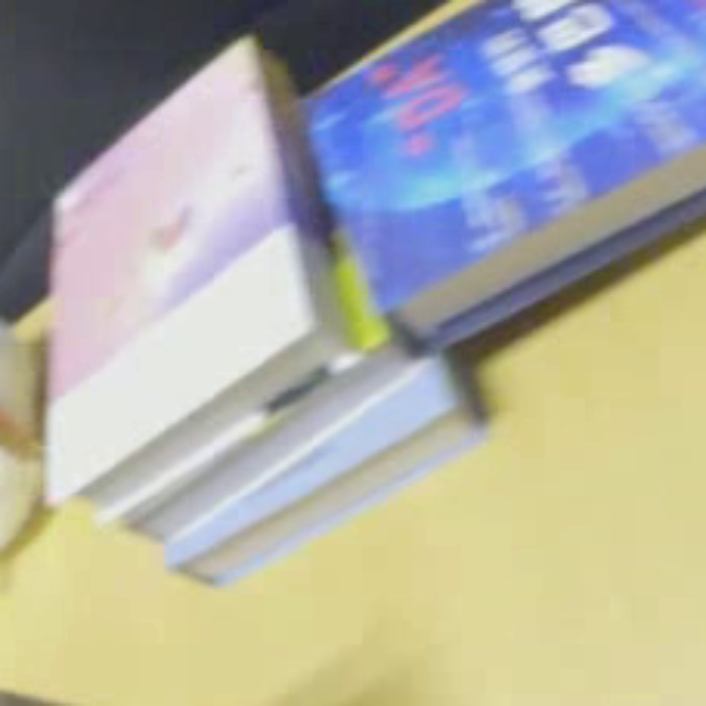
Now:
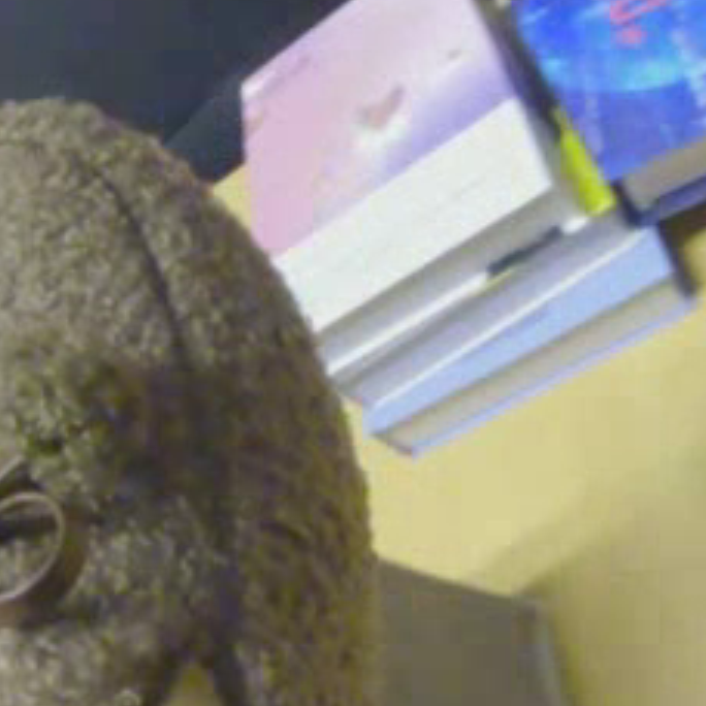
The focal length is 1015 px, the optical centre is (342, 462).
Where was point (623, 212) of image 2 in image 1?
[402, 342]
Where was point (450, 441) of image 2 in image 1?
[249, 572]
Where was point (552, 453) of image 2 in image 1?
[344, 587]
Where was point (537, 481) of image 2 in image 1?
[325, 619]
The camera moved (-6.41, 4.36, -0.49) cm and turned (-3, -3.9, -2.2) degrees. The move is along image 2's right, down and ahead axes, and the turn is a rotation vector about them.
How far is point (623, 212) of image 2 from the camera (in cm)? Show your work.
In image 1: (402, 342)
Lens distortion: too large to triangulate
Estimated depth ~ 39.3 cm
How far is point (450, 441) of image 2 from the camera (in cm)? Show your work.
In image 1: (249, 572)
Lens distortion: too large to triangulate
Estimated depth ~ 47.9 cm
